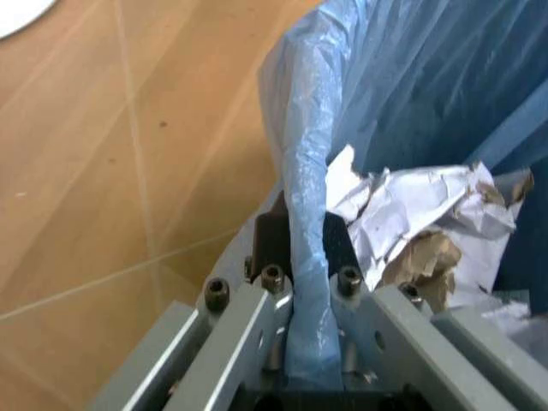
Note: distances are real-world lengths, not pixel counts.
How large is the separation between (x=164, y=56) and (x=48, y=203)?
238 mm

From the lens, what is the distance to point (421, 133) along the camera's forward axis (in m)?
0.202

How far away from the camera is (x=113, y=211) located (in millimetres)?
375

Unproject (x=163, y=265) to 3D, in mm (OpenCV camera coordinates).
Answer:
(-143, 58, 364)

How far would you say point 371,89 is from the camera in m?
0.178

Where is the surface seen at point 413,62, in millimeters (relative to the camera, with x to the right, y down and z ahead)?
(90, -69, 174)

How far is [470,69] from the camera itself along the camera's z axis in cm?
17.3

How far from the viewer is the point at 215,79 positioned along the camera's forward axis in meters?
0.454

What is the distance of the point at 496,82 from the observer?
0.561 ft

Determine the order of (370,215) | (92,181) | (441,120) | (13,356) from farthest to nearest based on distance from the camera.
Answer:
(92,181)
(13,356)
(441,120)
(370,215)

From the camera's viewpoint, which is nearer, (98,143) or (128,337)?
(128,337)

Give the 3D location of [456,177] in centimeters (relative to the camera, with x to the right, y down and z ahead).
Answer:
(11.3, -1.3, 16.7)

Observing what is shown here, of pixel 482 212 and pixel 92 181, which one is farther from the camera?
pixel 92 181

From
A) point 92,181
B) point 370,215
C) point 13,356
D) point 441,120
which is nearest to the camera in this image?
point 370,215

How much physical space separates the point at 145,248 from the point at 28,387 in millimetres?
164

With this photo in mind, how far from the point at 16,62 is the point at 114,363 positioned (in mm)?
380

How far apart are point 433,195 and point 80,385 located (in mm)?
387

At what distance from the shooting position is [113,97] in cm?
42.4

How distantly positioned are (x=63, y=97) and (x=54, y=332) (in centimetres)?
25.9

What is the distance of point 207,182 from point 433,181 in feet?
1.002

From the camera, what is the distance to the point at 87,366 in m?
0.322

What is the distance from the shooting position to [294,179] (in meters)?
0.101

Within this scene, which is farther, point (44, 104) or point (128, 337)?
point (44, 104)
